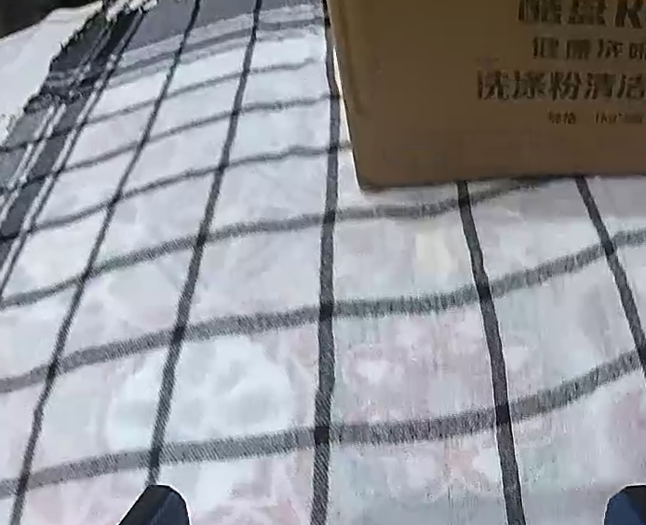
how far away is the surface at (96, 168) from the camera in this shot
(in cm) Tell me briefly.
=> Maybe 32.9 centimeters.
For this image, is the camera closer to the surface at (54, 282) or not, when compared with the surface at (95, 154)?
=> yes
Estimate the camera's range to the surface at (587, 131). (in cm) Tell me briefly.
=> Approximately 22.6 centimeters.
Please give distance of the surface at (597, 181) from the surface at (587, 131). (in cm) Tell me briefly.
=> I get 3.1 centimeters.
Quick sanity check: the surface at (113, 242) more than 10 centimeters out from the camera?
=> yes
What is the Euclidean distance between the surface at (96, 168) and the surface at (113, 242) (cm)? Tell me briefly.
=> About 7.8 centimeters apart.
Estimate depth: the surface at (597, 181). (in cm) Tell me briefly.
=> Estimated at 24.7 centimeters.
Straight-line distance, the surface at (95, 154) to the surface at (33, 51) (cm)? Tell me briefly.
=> Around 31.2 centimeters, point to point.
